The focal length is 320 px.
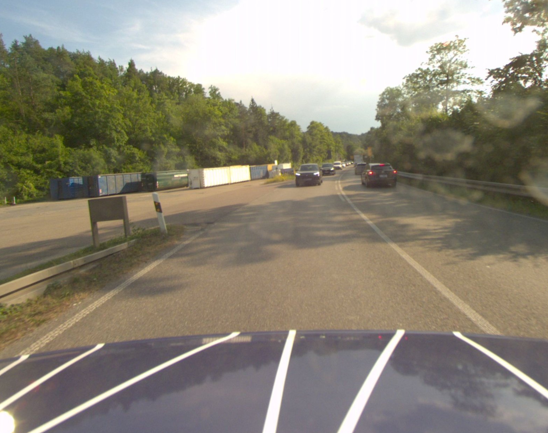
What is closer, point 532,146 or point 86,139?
point 532,146

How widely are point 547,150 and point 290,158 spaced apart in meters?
67.5

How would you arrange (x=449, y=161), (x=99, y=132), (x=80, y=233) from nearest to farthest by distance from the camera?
(x=80, y=233) → (x=449, y=161) → (x=99, y=132)

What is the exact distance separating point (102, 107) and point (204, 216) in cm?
5113

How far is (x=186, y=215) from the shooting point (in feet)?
46.7

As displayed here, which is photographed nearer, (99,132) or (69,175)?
(69,175)

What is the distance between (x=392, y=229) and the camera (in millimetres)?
7886

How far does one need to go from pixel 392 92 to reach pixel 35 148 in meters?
53.9

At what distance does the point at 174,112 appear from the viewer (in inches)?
3099

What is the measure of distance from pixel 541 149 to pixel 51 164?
166 feet

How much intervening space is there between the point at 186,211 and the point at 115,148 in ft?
139

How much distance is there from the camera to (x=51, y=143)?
45.7 m

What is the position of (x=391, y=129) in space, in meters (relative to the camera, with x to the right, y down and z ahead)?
(14.53, -10.62, 37.37)

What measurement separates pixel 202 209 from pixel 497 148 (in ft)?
42.3

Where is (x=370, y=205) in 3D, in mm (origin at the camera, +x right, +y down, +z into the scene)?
(3707, -439, 12085)

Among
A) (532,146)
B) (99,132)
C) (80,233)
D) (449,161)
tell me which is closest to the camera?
(532,146)

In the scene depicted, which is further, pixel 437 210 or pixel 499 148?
pixel 499 148

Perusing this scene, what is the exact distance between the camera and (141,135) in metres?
61.4

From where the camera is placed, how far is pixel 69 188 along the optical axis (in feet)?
127

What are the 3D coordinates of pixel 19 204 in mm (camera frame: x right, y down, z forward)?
(-28876, -1662, 38430)

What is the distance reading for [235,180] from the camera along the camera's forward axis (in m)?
48.2

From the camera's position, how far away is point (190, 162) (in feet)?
202

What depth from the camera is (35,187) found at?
4106 centimetres
